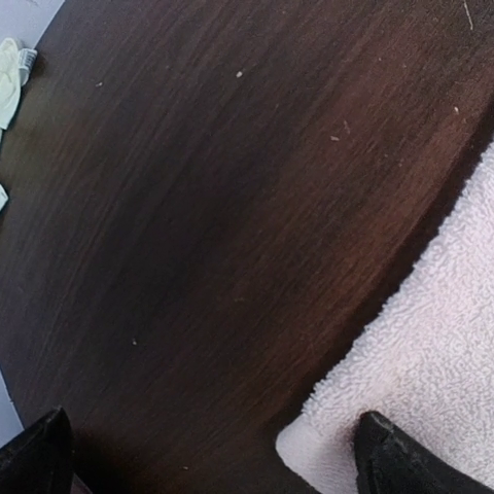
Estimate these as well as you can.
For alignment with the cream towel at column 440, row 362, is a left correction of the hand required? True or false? false
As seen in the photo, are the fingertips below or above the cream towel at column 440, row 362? below
